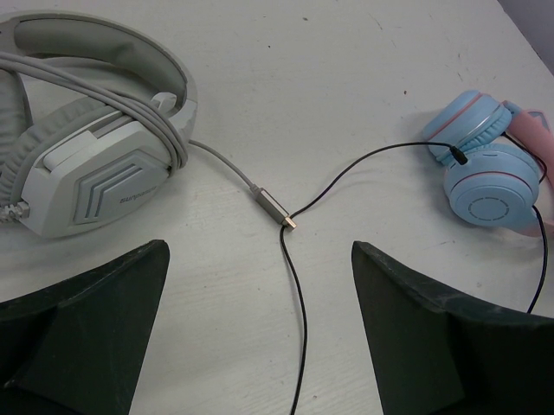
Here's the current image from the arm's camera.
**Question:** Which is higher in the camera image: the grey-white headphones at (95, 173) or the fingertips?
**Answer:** the grey-white headphones at (95, 173)

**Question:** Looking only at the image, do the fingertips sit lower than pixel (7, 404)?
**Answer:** no

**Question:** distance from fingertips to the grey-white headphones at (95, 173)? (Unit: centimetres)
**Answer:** about 12 cm

